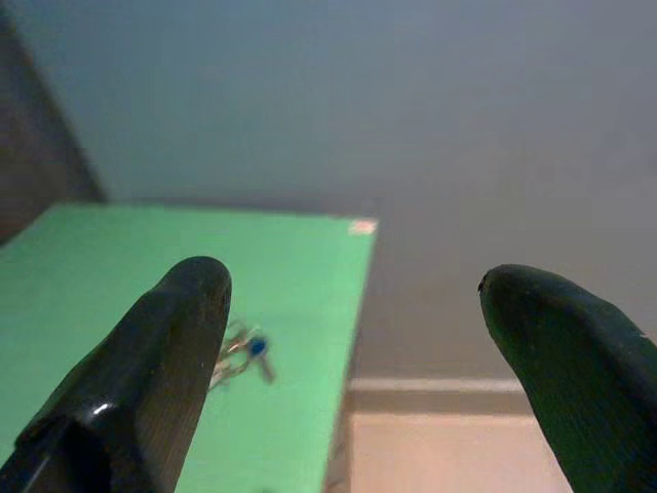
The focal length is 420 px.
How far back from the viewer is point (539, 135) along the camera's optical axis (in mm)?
455

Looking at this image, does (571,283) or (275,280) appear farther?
(275,280)

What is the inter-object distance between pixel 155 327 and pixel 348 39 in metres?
0.39

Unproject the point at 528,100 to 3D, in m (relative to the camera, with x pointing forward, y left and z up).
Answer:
(0.430, -0.203, 0.151)

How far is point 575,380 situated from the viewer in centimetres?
7.0

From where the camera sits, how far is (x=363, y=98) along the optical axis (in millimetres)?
435

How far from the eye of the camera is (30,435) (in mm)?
55

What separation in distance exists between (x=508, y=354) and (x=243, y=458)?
271mm

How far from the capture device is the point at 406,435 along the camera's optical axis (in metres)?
0.82

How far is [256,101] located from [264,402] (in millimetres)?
299

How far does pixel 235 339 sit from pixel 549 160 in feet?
1.29

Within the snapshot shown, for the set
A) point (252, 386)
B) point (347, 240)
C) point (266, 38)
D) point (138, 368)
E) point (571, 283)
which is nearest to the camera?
point (138, 368)

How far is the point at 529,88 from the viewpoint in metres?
0.42

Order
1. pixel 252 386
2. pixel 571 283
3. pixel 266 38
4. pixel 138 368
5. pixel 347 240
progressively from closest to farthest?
pixel 138 368 → pixel 571 283 → pixel 252 386 → pixel 266 38 → pixel 347 240

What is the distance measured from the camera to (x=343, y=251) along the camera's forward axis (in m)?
0.46

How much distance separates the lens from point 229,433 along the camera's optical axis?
0.32 m

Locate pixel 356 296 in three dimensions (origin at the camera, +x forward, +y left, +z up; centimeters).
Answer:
(41.0, -2.5, -4.9)

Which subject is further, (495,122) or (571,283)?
(495,122)

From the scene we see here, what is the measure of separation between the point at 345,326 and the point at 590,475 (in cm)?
32.0

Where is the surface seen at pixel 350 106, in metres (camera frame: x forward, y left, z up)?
(0.441, -0.020, 0.147)

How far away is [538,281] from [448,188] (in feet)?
1.44

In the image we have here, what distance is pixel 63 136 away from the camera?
49.2cm

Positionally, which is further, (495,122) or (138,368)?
(495,122)
